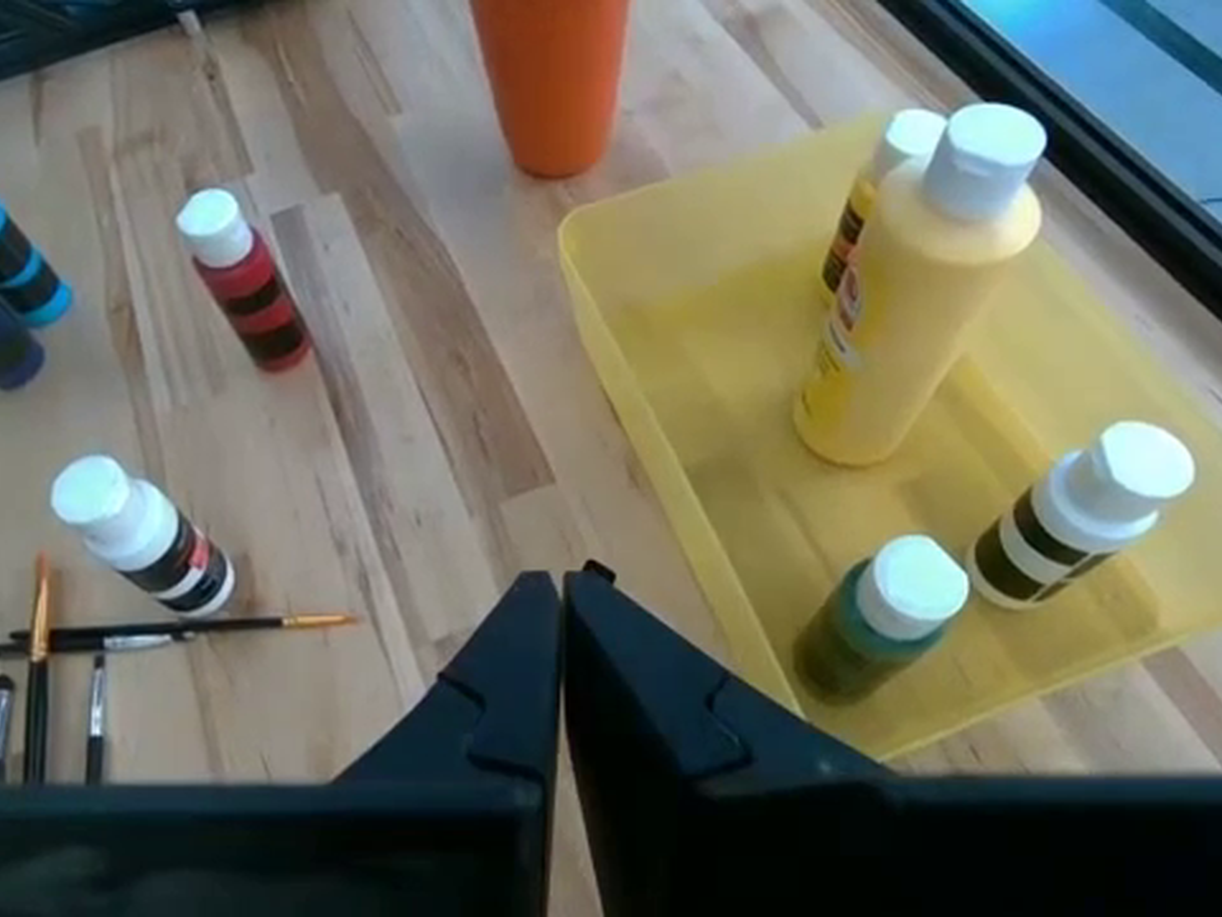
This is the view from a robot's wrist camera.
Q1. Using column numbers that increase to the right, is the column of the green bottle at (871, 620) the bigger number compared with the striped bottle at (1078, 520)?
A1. no

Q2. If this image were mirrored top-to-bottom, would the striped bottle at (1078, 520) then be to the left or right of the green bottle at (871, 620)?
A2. right

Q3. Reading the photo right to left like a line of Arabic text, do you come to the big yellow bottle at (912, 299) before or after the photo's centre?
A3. before

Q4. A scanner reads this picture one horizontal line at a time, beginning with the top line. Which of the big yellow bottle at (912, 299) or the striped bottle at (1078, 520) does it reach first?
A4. the big yellow bottle

